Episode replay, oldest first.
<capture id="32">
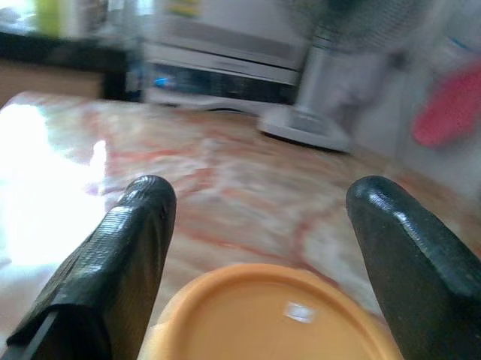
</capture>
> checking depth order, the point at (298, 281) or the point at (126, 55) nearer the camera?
the point at (298, 281)
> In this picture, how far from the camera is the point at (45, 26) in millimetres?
about 909 mm
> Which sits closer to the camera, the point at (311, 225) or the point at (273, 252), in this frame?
the point at (273, 252)
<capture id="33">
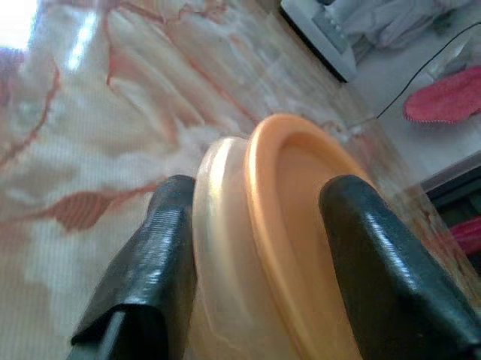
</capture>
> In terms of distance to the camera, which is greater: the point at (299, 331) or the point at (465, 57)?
the point at (465, 57)
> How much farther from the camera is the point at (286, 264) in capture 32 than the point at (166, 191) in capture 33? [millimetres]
222 mm
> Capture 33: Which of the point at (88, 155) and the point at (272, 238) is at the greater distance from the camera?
the point at (88, 155)
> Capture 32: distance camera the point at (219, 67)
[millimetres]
about 920 mm
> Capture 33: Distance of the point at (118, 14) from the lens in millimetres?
about 205 mm
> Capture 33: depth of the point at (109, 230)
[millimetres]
about 121 mm
